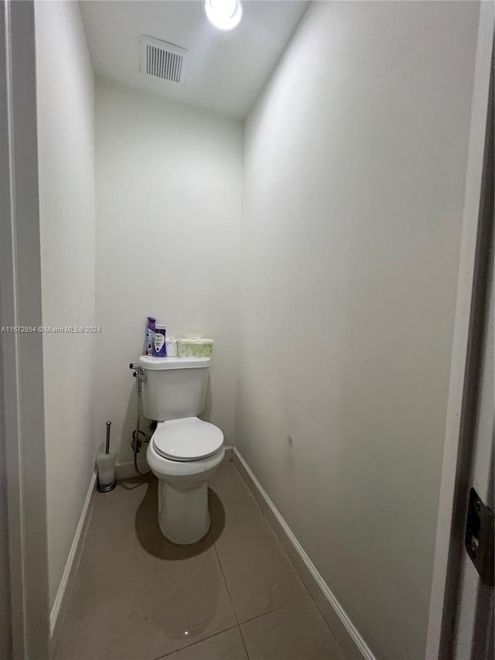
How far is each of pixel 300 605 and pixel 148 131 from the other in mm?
2483

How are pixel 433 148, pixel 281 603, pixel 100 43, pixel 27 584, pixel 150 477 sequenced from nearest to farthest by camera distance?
pixel 433 148
pixel 27 584
pixel 281 603
pixel 100 43
pixel 150 477

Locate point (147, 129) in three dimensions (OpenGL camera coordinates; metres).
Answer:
(-0.61, 1.23, -1.56)

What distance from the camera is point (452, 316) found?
22.3 inches

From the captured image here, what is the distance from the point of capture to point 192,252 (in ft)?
5.63

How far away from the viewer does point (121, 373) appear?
162cm

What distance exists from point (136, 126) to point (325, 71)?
1.14 metres

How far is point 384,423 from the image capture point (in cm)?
73

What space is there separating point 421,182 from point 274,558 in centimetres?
153

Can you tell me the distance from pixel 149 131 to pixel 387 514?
2.18 m

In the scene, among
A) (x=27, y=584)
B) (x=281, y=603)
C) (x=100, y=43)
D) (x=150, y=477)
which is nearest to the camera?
(x=27, y=584)

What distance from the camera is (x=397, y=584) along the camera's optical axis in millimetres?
691

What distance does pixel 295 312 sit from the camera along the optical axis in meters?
1.15

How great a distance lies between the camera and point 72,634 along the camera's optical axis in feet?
2.83

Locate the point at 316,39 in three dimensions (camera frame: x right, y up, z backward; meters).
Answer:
(0.28, 1.17, -1.03)

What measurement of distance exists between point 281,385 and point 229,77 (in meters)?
1.71

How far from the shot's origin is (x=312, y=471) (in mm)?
1023

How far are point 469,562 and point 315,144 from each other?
1255 mm

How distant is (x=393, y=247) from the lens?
2.33ft

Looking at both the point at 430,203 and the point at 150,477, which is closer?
the point at 430,203

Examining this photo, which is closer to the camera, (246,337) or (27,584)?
(27,584)

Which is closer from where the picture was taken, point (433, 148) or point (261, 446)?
point (433, 148)

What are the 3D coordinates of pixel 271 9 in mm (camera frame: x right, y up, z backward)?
(100, 1362, -1081)
